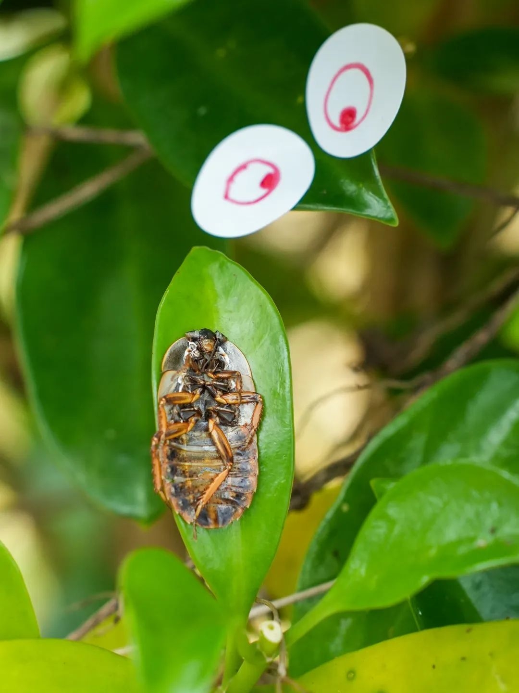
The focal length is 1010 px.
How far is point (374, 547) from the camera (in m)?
0.140
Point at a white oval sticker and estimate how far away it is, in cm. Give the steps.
Position in the image: (354, 89)
Opposite edges: (336, 156), (372, 24)
Apparent size = sqrt((372 - 336)^2 + (156 - 24)^2) = 137 px
Actual size: about 2.0 cm
Distance = focal length * actual size / apparent size = 1010 * 2.0 / 137 = 14.7 cm
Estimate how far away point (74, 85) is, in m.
0.260
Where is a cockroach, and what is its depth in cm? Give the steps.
Position in the image: (205, 429)
Opposite edges: (205, 327), (207, 527)
Apparent size = sqrt((207 - 205)^2 + (527 - 327)^2) = 200 px
Actual size: about 3.0 cm
Distance = focal length * actual size / apparent size = 1010 * 3.0 / 200 = 15.2 cm
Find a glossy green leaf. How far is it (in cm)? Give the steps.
Position in the image: (100, 322)
Opposite edges: (94, 499), (105, 122)
Apparent size = sqrt((105 - 94)^2 + (499 - 122)^2) = 377 px
Actual size: about 7.6 cm
Distance = focal length * actual size / apparent size = 1010 * 7.6 / 377 = 20.4 cm
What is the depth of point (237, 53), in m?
0.175
